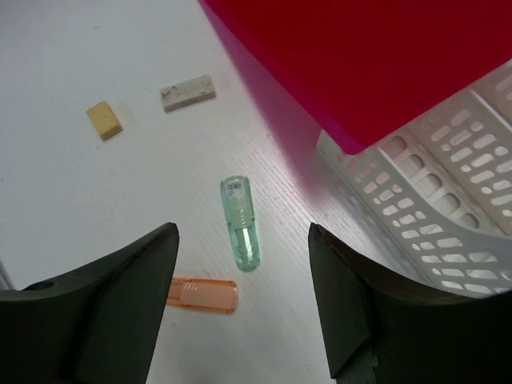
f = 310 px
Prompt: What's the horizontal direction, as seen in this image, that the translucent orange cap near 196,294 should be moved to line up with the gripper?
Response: right

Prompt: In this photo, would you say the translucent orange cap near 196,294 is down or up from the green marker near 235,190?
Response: down

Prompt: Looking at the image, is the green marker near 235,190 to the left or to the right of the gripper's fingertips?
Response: left

